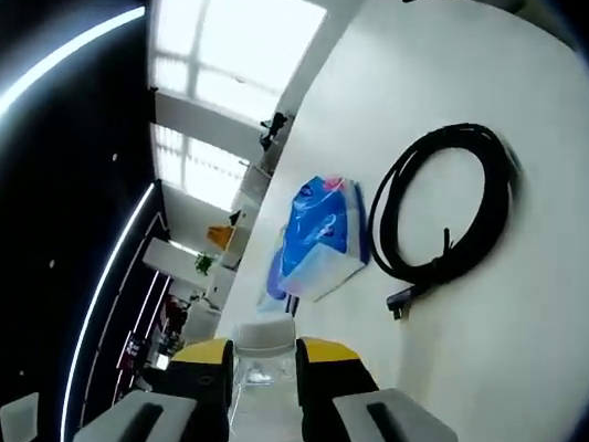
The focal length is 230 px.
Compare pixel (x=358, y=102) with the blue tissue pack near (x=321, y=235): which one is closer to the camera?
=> Should be the blue tissue pack near (x=321, y=235).
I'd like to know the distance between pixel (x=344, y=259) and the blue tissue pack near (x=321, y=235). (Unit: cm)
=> 3.1 centimeters
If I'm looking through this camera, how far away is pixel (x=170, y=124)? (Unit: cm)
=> 291.8 centimeters or so.
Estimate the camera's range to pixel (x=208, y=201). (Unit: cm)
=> It's 450.8 centimeters away.
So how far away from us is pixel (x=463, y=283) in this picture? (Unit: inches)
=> The depth is 4.4 inches.
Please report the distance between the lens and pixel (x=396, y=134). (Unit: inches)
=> Estimated at 10.0 inches.
